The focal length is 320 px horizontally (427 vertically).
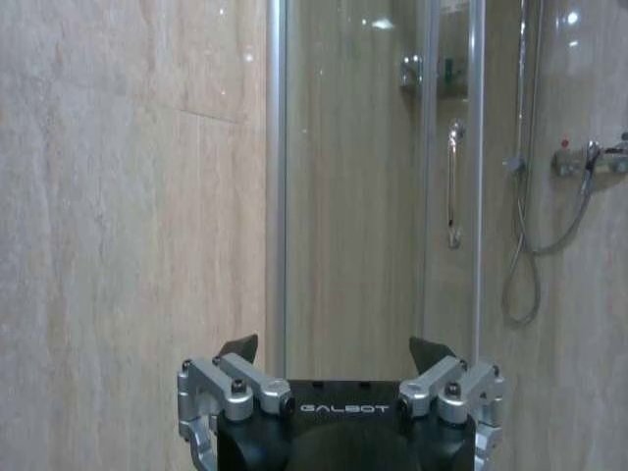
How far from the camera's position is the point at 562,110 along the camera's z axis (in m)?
1.035

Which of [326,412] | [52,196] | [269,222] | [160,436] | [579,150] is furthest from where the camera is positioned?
[579,150]

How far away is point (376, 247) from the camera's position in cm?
111.1

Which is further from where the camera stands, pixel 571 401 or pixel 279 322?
pixel 571 401

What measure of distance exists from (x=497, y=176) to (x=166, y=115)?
1105 mm

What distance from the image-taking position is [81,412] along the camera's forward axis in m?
0.506

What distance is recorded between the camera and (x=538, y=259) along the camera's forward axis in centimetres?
108.6

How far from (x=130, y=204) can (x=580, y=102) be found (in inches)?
50.31

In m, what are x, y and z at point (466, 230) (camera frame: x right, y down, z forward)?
(0.233, -0.011, 0.500)

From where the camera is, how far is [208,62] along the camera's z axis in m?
0.634

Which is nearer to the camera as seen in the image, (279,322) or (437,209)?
(437,209)

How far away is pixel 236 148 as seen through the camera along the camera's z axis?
68.7cm

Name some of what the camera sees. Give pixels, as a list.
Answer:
- glass shower door (363,195)

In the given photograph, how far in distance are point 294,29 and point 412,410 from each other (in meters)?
0.806

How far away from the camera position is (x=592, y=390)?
3.274 ft

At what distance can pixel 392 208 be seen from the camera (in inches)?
47.52

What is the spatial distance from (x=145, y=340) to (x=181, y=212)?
0.186m

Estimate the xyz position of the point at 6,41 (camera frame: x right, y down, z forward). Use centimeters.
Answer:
(-42.2, -20.0, 43.0)
